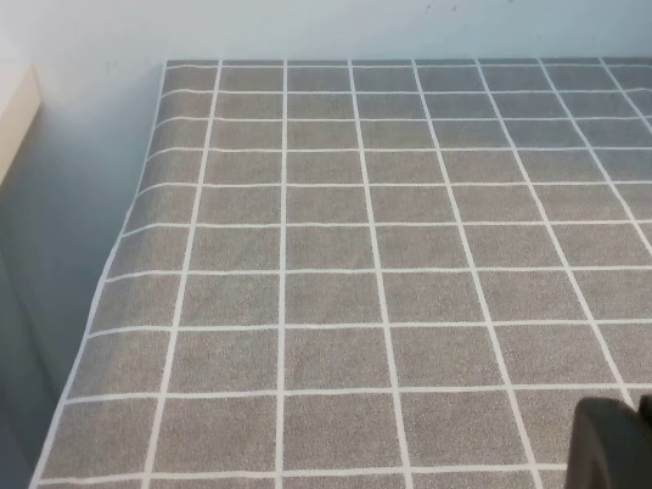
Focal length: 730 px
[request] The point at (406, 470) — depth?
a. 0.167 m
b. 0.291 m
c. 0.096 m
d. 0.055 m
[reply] b.
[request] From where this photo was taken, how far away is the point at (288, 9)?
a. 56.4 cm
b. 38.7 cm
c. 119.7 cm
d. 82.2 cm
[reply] a.
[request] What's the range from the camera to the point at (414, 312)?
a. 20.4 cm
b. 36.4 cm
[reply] b.
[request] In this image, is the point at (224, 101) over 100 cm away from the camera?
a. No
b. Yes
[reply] a.
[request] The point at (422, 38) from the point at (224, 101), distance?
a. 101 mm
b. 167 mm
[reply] b.
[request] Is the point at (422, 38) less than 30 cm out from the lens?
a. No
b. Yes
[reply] a.
